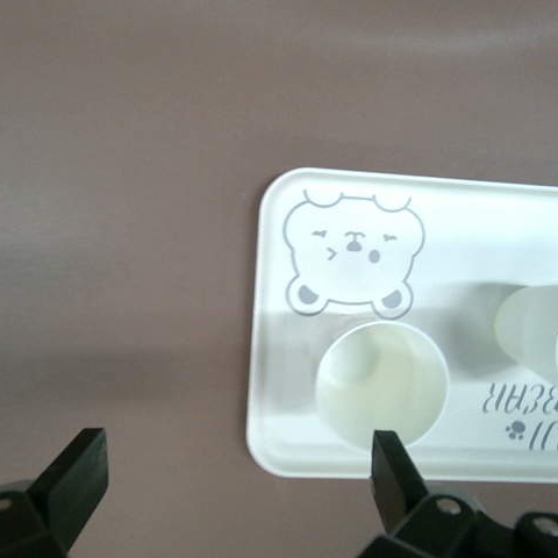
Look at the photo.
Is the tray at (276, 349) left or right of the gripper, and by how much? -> Right: 16 mm.
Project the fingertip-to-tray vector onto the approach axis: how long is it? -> 163 mm.
